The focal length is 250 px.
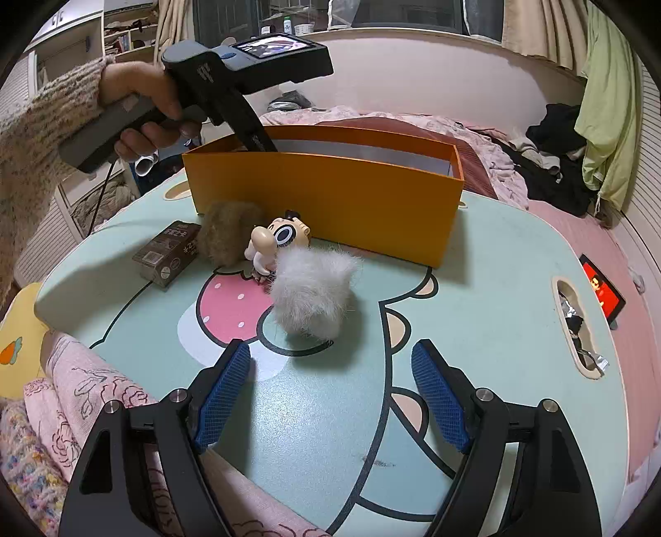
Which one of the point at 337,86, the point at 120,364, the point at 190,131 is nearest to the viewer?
the point at 120,364

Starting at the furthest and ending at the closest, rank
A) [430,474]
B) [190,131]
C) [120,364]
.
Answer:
[190,131] → [120,364] → [430,474]

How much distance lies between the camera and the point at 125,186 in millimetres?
1333

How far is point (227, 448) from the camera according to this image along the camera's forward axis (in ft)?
0.281

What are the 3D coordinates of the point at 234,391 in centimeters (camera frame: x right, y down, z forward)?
(-3.9, 4.7, 9.1)

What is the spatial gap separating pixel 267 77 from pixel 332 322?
0.168m

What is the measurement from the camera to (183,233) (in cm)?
17.4

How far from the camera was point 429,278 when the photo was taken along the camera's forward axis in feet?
0.541

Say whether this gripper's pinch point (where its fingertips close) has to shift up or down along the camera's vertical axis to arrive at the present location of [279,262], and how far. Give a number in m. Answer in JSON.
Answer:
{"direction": "up", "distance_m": 0.043}

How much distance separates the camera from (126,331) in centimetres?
12.7

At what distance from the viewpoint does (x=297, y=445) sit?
3.53 inches

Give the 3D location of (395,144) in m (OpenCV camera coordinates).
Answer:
(0.069, -0.138, 0.232)

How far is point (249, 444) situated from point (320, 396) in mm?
40

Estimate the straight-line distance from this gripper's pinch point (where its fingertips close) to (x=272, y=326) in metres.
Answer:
0.035

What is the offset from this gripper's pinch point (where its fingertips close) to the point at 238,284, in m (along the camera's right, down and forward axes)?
(-0.062, -0.032, 0.033)

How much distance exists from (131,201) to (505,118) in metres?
2.462

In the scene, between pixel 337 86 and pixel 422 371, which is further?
pixel 337 86

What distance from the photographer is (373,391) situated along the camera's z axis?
108mm

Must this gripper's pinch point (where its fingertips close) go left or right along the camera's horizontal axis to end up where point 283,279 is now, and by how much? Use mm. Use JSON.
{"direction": "left", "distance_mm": 20}

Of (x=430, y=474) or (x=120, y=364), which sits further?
(x=120, y=364)

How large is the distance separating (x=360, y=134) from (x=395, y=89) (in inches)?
49.04

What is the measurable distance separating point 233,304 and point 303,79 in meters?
0.172

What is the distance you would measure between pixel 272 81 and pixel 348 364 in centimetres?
19.1

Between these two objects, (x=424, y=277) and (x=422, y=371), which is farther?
(x=424, y=277)

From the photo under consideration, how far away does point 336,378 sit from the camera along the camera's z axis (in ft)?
0.375

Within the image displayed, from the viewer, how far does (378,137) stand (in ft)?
0.771

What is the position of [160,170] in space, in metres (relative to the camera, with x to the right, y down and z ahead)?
(-1.152, -0.728, 1.347)
